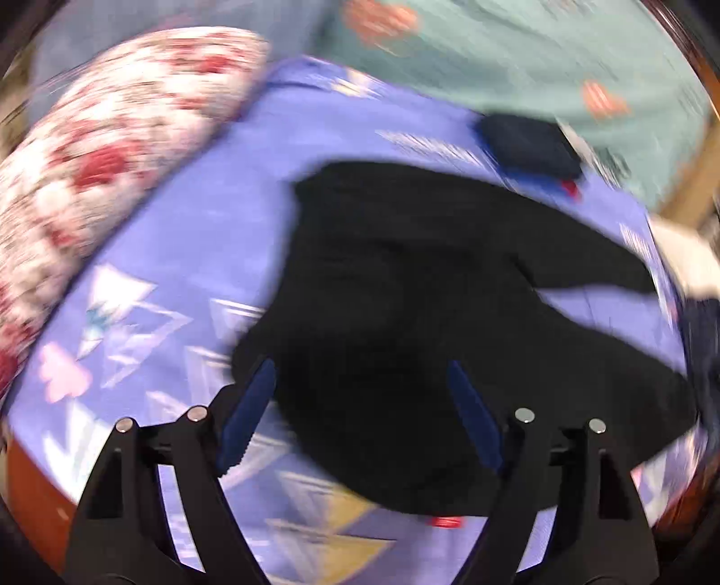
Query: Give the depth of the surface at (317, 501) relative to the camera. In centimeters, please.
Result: 14.0 centimeters.
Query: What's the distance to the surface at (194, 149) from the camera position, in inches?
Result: 14.0 inches.
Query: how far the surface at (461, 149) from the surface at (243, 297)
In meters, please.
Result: 0.427 meters.
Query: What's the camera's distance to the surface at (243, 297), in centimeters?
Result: 23.5 centimeters.
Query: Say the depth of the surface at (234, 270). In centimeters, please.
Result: 25.2 centimeters.
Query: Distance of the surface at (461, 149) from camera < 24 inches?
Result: Yes.
